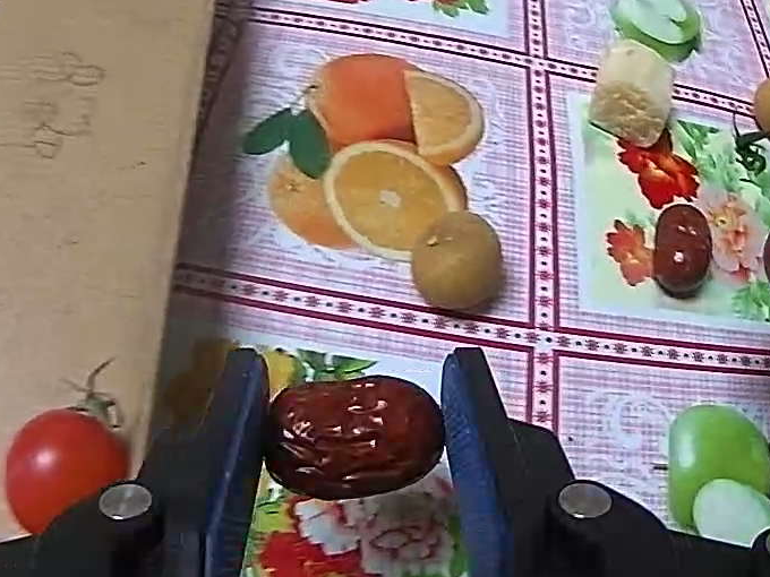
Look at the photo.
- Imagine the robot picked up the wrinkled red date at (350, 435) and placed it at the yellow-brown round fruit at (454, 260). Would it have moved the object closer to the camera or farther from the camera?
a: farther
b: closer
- a
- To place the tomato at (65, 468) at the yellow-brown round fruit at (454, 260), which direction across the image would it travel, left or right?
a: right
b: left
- a
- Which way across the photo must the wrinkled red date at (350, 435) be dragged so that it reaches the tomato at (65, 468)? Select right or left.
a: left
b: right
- a
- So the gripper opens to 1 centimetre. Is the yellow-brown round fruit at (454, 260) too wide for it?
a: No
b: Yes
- b
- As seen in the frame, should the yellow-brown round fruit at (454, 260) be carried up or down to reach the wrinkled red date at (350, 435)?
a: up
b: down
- b
